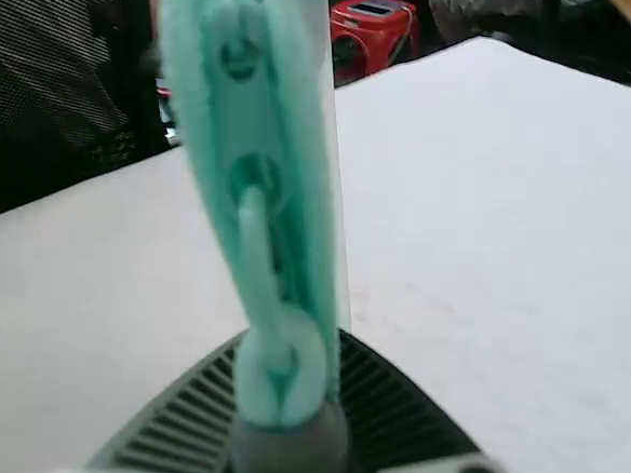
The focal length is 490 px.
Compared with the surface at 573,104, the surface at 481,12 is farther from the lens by 51 inches.
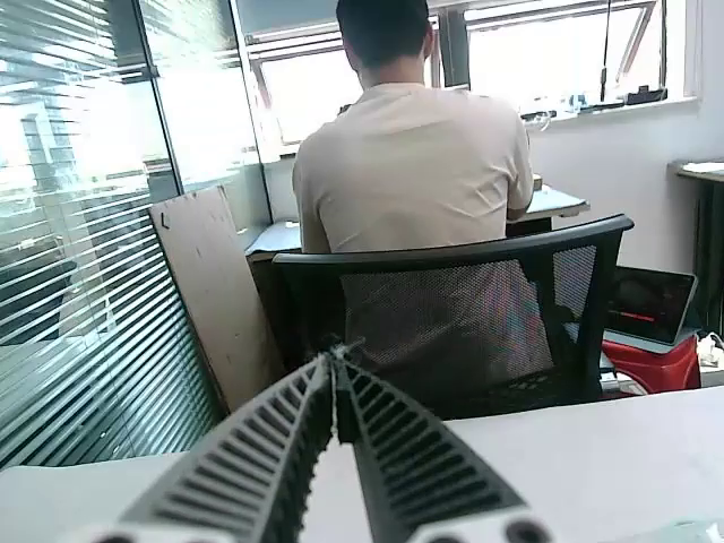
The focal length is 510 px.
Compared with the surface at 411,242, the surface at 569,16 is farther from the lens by 53 inches.
